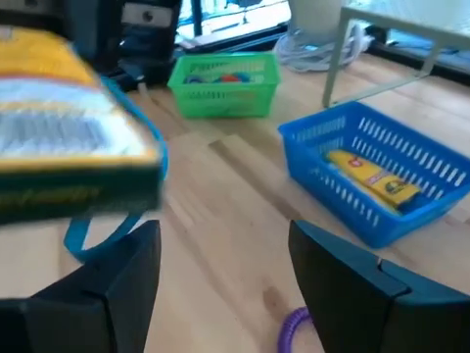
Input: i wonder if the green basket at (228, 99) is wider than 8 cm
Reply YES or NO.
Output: YES.
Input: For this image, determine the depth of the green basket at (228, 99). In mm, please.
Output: Approx. 446 mm.
